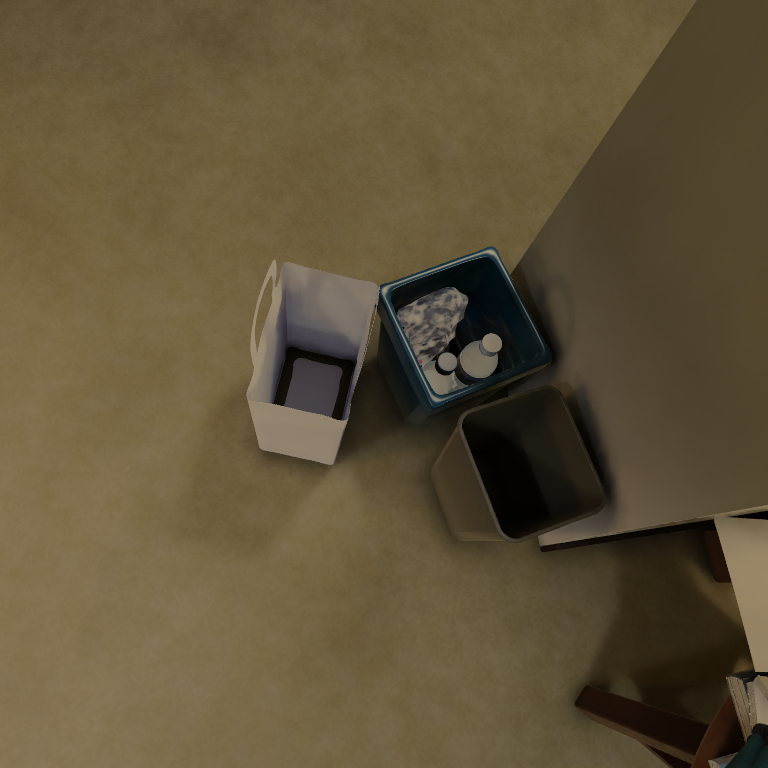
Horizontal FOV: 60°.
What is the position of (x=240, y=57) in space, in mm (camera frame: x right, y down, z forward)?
(-305, -694, 1420)

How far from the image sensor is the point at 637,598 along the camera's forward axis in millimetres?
1187

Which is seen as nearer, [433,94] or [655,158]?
[655,158]

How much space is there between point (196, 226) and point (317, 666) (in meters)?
0.83

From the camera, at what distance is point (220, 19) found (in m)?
1.44

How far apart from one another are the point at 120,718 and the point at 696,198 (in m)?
1.07

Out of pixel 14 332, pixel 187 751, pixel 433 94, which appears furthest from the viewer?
pixel 433 94

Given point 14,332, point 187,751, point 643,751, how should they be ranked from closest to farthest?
1. point 187,751
2. point 643,751
3. point 14,332

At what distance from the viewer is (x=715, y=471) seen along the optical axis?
68.5cm

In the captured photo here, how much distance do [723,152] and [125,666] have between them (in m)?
1.07

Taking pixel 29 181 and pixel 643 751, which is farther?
pixel 29 181

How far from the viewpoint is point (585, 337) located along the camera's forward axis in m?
0.93

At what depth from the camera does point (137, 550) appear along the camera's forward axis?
3.630 ft

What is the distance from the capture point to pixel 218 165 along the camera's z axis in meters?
1.34

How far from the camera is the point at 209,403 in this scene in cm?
119.4

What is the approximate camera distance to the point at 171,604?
1.09m

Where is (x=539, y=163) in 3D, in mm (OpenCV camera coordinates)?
(334, -474, 1436)

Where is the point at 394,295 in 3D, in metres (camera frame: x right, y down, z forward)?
(0.016, -0.137, 1.033)

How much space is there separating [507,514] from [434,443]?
18.2 cm

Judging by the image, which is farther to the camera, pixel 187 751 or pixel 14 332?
pixel 14 332

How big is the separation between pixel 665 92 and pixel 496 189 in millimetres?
714

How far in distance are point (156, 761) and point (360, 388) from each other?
680 mm

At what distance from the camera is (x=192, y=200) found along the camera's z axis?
51.45 inches
